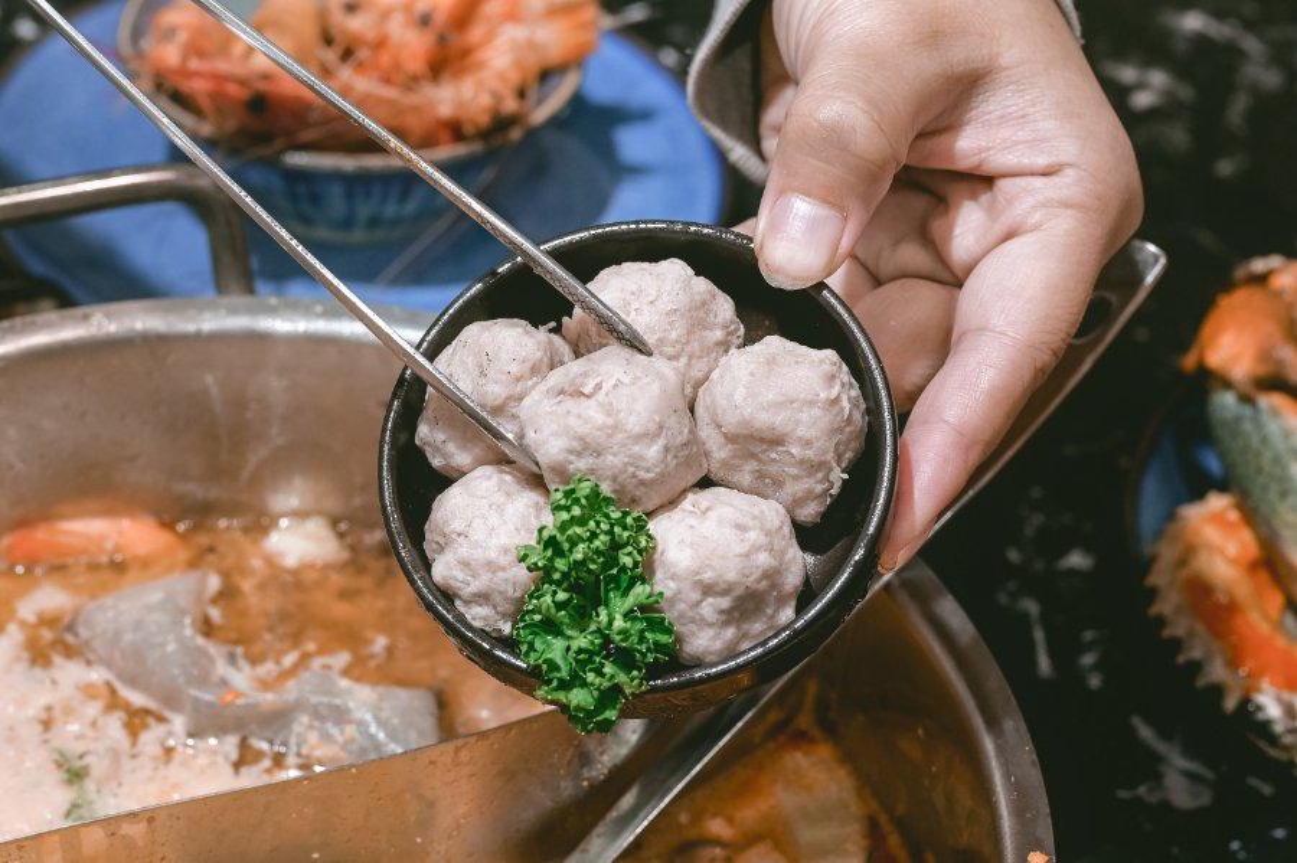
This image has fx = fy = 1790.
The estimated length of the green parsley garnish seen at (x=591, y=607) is 5.1 cm.
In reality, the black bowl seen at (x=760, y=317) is 11.5 cm wide.
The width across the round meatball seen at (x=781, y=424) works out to 3.7 cm.
